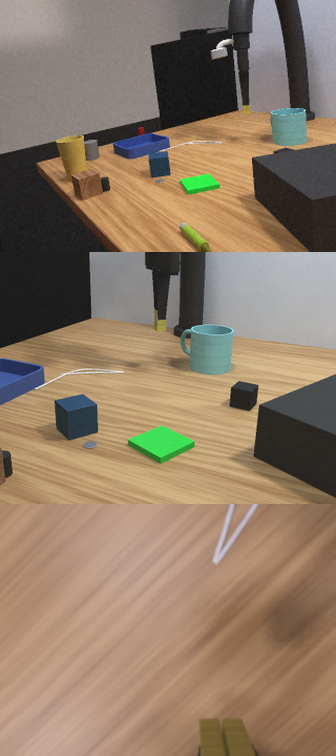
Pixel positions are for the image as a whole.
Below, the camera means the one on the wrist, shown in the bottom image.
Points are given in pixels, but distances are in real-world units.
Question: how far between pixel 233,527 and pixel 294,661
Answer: Just about 8.6 cm.

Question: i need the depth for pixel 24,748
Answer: Somewhere near 25.5 cm.

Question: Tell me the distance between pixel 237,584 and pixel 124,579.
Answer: Best guess: 6.6 cm.

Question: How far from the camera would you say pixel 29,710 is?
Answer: It's about 25.3 cm away.

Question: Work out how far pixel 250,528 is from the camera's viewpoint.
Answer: Its depth is about 23.5 cm.

